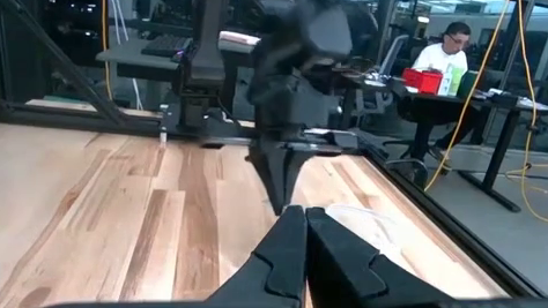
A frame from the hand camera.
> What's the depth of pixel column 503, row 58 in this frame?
10.6ft.
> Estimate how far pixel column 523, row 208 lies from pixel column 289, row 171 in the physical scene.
9.8ft.
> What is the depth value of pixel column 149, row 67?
3.8ft.
